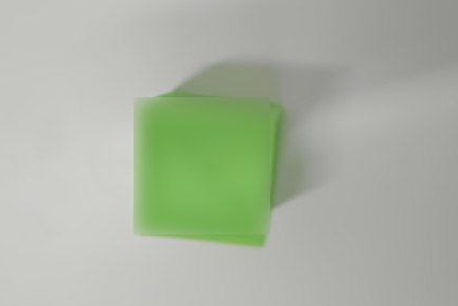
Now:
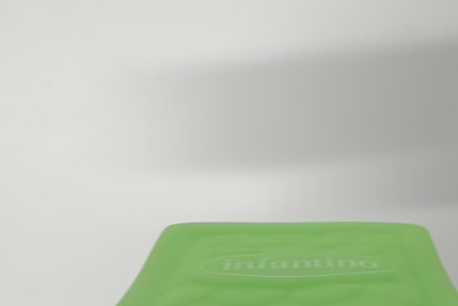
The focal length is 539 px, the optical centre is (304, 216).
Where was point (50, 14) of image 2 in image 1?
[109, 198]
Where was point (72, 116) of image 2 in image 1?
[137, 272]
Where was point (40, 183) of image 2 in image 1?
out of view
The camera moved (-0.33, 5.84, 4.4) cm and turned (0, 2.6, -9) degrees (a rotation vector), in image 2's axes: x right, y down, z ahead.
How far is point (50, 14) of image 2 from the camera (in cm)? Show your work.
In image 1: (109, 198)
Lens distortion: small
With the camera's turn undone = (109, 198) rotated by (0, -2.6, 9) degrees = (86, 165)
Parallax in y = 165 - 14 = 151 px
Pixels from centre = 165 - 216 = -51 px
Depth = (focal length × move down - pixels from centre × move ahead) / parallax = (539 × 5.84 - (-51) × 4.4) / 151 = (3147.76 - (-224.4)) / 151 = 3372.16 / 151 = 22.3 cm
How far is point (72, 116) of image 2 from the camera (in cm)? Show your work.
In image 1: (137, 272)
Lens distortion: small
With the camera's turn undone = (137, 272) rotated by (0, -2.6, 9) degrees = (103, 244)
Parallax in y = 244 - 116 = 128 px
Pixels from centre = 244 - 216 = 28 px
Depth = (focal length × move down - pixels from centre × move ahead) / parallax = (539 × 5.84 - 28 × 4.4) / 128 = (3147.76 - 123.2) / 128 = 3024.56 / 128 = 23.6 cm
